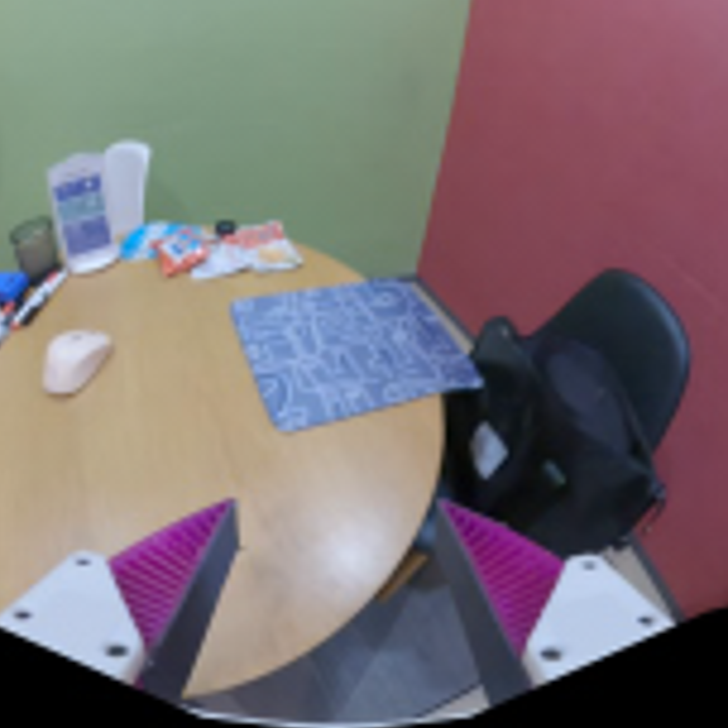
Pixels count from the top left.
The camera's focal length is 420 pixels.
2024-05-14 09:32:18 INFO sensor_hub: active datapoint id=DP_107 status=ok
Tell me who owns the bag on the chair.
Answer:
I can't tell who owns the bag from a photo.
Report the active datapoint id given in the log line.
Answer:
The active datapoint id is DP_107.
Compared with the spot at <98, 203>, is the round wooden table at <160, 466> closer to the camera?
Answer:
yes
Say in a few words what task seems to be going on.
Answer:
Possibly moving the mouse onto the mat
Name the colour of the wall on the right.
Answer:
Dark red
